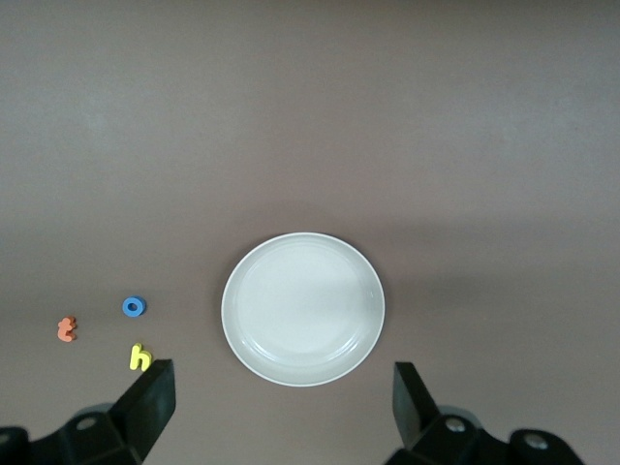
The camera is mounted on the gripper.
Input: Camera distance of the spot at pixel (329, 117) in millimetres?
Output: 439 millimetres
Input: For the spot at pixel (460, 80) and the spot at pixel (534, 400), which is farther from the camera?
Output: the spot at pixel (534, 400)
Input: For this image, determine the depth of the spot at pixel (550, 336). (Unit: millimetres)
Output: 508 millimetres
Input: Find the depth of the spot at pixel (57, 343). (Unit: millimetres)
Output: 469 millimetres
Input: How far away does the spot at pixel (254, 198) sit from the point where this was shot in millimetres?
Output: 451 millimetres
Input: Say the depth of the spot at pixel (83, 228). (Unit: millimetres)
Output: 444 millimetres
